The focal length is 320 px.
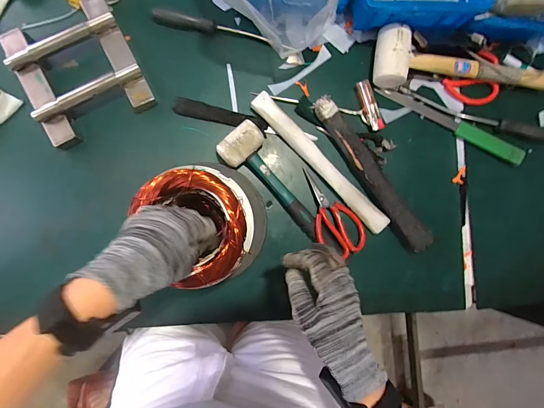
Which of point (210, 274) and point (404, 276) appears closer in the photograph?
point (210, 274)

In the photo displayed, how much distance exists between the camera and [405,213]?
52.9 cm

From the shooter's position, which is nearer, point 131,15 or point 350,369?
point 350,369

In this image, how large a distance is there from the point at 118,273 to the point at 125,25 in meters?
0.458

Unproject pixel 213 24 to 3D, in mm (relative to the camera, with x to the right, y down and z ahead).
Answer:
(-97, -298, 527)

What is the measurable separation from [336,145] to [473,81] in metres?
0.257

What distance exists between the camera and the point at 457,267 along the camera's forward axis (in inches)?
21.82

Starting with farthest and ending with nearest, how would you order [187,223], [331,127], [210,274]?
[331,127] → [210,274] → [187,223]

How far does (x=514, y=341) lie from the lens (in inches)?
48.52

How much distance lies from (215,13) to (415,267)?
542mm

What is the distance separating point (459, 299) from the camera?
559 millimetres

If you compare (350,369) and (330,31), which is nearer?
(350,369)

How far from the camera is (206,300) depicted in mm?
532

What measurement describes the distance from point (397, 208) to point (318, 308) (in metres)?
0.262

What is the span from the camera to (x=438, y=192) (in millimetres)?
556

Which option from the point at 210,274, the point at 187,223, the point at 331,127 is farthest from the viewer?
the point at 331,127

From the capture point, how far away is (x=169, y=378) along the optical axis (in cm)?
43.5

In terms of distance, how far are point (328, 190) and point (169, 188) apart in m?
0.281

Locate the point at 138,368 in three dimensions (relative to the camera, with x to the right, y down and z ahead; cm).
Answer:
(-19.9, 24.4, 46.7)

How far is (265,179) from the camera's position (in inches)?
20.17

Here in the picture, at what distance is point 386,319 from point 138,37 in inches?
50.19

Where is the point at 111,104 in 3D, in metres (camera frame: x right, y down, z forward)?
(-0.267, -0.165, 0.518)

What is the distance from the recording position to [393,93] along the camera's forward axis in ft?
1.846
